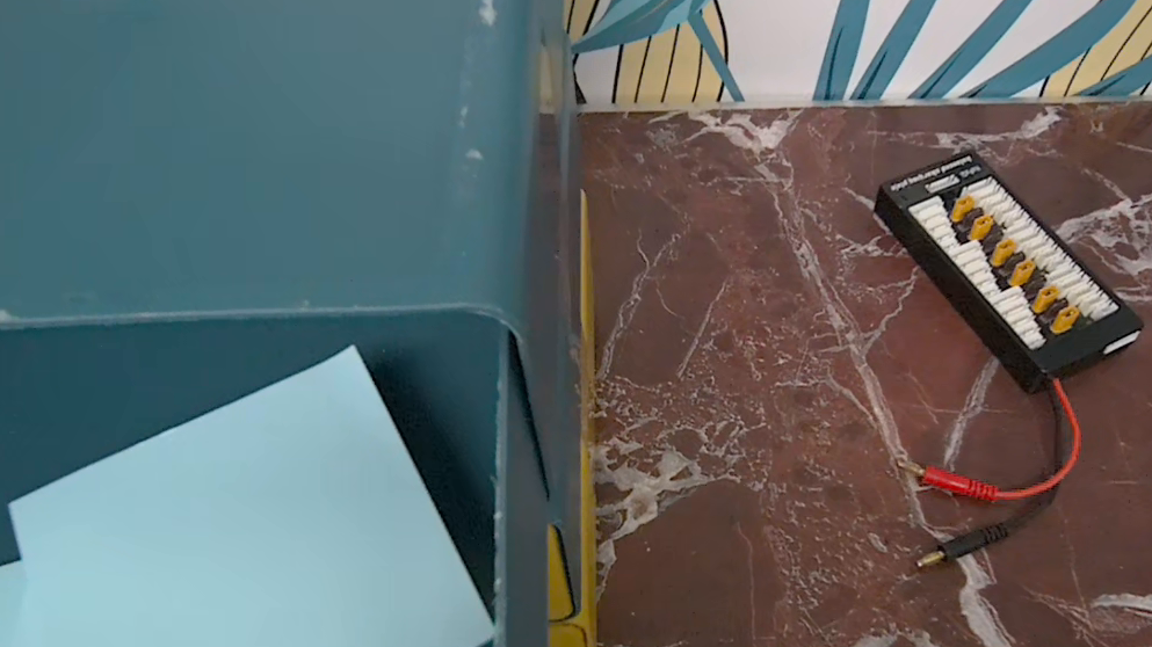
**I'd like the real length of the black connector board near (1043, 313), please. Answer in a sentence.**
I make the black connector board near (1043, 313) about 14.3 cm.

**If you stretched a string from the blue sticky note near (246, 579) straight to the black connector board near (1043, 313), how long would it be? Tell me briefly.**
38.6 cm

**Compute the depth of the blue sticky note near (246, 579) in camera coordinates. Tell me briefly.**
Roughly 17.7 cm from the viewpoint.

